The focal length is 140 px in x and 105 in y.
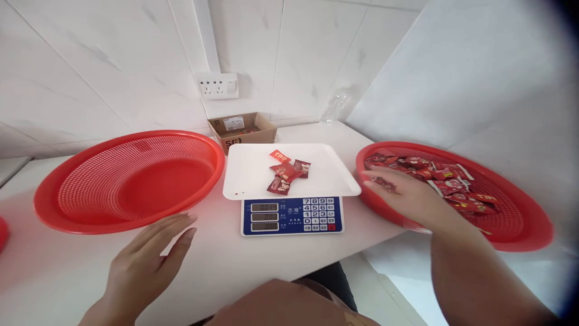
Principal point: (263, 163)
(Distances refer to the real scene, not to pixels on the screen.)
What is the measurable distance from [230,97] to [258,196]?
42.3 centimetres

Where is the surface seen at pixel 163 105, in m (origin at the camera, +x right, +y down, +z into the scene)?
(-0.312, -0.242, 0.448)

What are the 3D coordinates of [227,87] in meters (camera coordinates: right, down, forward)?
(-0.106, -0.304, 0.429)

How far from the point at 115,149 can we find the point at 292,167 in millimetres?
478

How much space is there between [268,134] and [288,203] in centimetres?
31.1

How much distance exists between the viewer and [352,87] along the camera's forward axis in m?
0.565

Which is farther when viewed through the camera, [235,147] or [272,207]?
[235,147]

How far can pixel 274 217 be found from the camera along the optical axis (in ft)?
1.031

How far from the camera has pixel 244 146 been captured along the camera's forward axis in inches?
15.52

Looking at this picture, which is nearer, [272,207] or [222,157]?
[272,207]

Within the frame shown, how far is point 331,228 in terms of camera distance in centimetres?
31.8

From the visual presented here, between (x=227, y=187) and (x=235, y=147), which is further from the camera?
(x=235, y=147)

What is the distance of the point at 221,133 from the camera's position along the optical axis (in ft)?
1.904

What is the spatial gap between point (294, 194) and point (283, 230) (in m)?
0.106

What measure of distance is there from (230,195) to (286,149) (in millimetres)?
221

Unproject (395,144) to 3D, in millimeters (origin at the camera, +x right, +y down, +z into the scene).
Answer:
(373, -70, 401)

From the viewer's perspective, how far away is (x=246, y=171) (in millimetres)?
339

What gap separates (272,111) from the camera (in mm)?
586

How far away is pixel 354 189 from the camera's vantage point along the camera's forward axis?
0.319 meters

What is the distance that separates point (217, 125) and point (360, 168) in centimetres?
49.5

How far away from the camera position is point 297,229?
315 mm
